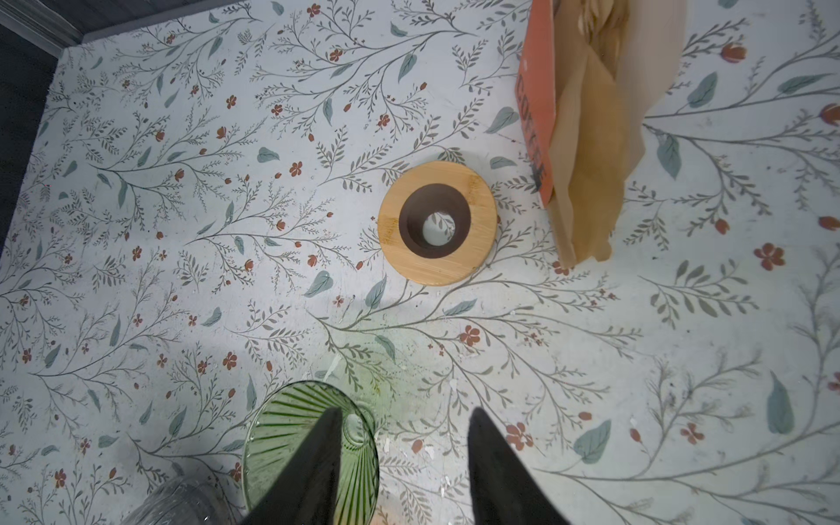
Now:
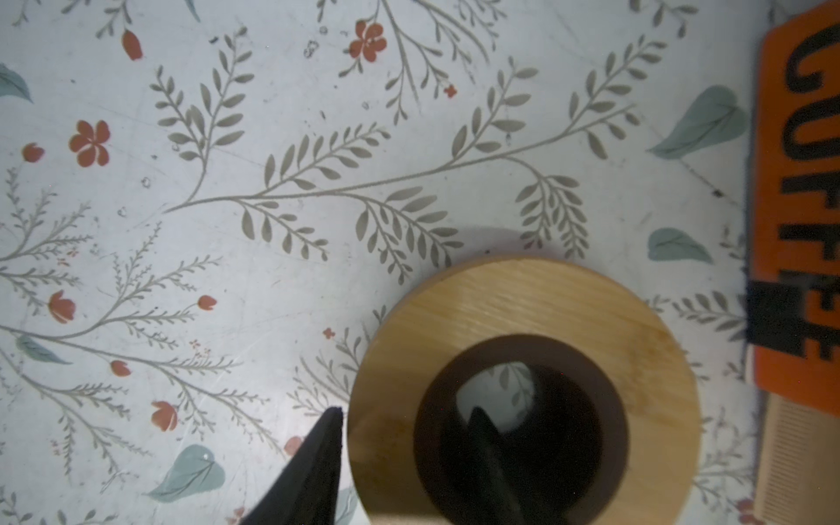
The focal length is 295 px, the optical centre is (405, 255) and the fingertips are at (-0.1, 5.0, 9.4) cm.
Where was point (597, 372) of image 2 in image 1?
[456, 192]
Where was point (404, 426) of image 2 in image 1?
[395, 220]
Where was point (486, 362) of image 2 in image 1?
[423, 200]
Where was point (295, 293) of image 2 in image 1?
[360, 205]
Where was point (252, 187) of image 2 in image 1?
[346, 172]
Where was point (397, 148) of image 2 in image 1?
[394, 150]
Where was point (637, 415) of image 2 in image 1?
[472, 205]
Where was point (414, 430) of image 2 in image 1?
[397, 221]
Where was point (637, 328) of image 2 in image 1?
[465, 176]
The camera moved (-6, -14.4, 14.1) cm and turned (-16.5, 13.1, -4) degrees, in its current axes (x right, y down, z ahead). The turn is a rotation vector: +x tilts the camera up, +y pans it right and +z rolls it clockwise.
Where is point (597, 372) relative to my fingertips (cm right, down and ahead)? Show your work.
Same point in image 1: (456, 192)
Lens distortion: small
Without the rotation = (456, 192) rotated by (16.5, -13.1, 4) degrees = (397, 98)
Disparity in y = 98 - 372 = -274 px
Pixels from centre = 98 - 255 = -157 px
Depth = (focal length * move down - pixels from centre * move ahead) / disparity = (295 * (-14.4) - (-157) * 14.1) / (-274) = (-4248 - (-2213.7)) / (-274) = -2034.3 / (-274) = 7.4 cm
Right of the camera: about 4.9 cm
Down from the camera: about 2.8 cm
Offset = (right, down, depth) - fingertips = (4.9, 2.8, 7.4) - (-0.1, 5.0, 9.4) = (5.0, -2.2, -2.0) cm
Between the fingers? no
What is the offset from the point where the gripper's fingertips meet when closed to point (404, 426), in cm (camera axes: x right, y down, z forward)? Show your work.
Same point in image 1: (395, 220)
Lens distortion: small
Without the rotation = (395, 220) rotated by (16.5, -13.1, 4) degrees = (328, 122)
Disparity in y = 122 - 426 = -304 px
Pixels from centre = 122 - 255 = -133 px
Depth = (focal length * move down - pixels from centre * move ahead) / disparity = (295 * (-14.4) - (-133) * 14.1) / (-304) = (-4248 - (-1875.3)) / (-304) = -2372.7 / (-304) = 7.8 cm
Right of the camera: about 0.0 cm
Down from the camera: about 4.2 cm
Offset = (right, down, depth) - fingertips = (0.0, 4.2, 7.8) - (-0.1, 5.0, 9.4) = (0.1, -0.8, -1.6) cm
Between the fingers? maybe
